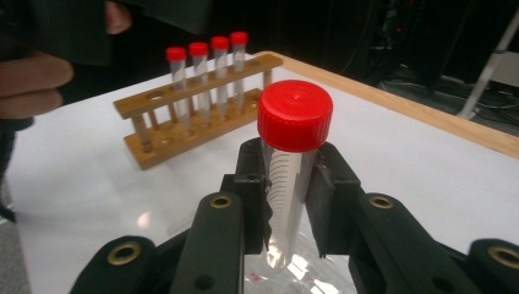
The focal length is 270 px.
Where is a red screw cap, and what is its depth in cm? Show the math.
Location: (296, 105)
Edges: (258, 112), (330, 120)
Span in pixels = √((330 − 258)² + (120 − 112)²) = 72 px
Real span ≈ 1.7 cm
Depth = focal length × real span ÷ span in pixels = 270 × 1.7 ÷ 72 = 6.4 cm
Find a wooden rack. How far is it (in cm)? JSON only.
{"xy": [157, 142], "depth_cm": 36.3}
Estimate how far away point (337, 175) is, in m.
0.07
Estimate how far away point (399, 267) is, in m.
0.05
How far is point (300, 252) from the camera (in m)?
0.25
